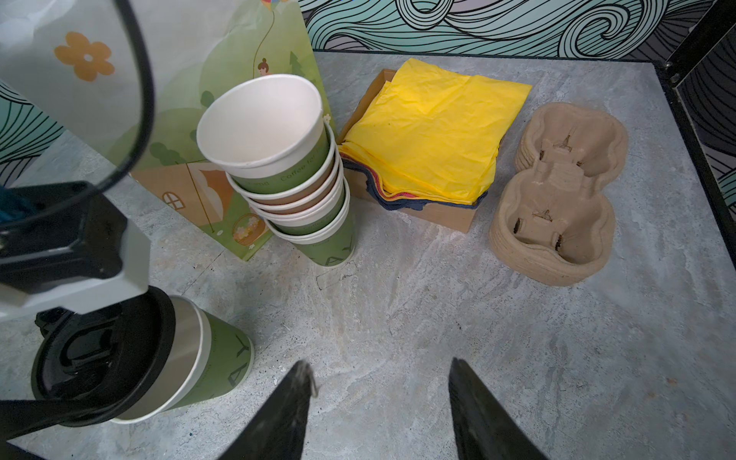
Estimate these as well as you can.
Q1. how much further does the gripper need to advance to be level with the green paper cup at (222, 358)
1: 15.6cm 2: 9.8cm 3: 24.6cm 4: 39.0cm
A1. 2: 9.8cm

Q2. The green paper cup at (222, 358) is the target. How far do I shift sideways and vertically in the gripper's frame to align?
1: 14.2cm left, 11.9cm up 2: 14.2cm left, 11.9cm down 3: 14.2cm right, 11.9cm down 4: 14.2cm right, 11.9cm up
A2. 2: 14.2cm left, 11.9cm down

